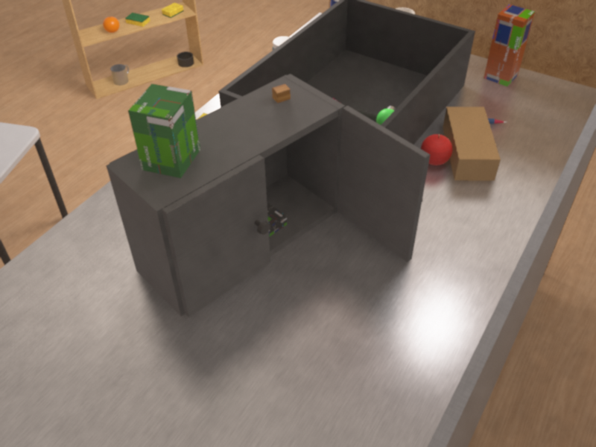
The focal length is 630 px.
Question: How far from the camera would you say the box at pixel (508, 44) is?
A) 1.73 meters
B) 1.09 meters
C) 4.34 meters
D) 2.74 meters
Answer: A)

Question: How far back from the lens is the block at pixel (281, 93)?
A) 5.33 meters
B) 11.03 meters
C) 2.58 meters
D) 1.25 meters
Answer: D)

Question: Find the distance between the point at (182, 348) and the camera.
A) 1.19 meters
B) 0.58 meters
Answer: A)

